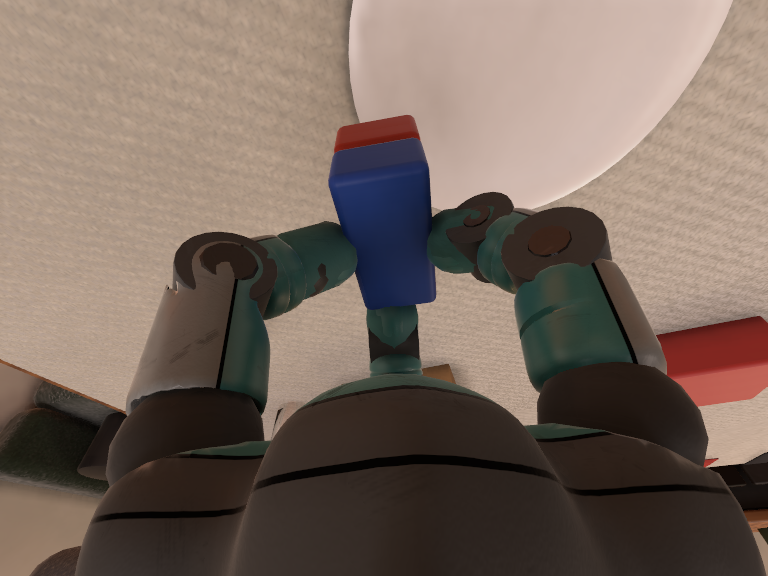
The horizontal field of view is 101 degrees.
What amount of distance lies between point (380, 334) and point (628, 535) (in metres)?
0.10

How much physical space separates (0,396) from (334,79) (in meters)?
2.08

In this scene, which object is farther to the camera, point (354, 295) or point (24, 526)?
point (24, 526)

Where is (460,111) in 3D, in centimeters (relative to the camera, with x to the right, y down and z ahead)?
(6.7, -15.4, 27.8)

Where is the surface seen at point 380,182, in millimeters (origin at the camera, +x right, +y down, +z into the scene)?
(-1, -30, 91)

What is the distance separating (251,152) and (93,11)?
0.13 m

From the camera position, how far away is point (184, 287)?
2.73 inches

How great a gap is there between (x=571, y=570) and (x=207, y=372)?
58 mm

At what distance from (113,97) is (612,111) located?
0.42 m

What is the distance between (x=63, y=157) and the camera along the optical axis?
0.967 feet

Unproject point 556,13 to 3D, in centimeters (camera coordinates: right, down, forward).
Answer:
(12.6, -20.0, 23.2)

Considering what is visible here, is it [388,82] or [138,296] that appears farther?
[138,296]

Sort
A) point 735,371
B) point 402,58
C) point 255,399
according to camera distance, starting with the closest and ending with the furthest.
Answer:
point 255,399 → point 402,58 → point 735,371

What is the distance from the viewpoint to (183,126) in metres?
0.28

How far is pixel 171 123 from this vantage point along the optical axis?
277mm

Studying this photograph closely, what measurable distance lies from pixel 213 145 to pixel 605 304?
0.33 metres

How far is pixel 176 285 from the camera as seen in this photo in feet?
0.24

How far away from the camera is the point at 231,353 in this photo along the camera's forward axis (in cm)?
6.3

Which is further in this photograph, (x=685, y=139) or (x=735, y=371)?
(x=735, y=371)

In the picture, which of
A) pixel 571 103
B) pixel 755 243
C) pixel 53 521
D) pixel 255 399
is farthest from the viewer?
pixel 53 521

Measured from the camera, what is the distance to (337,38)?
23.8 centimetres

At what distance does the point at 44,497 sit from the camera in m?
1.44

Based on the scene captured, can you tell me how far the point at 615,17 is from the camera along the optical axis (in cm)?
23.5
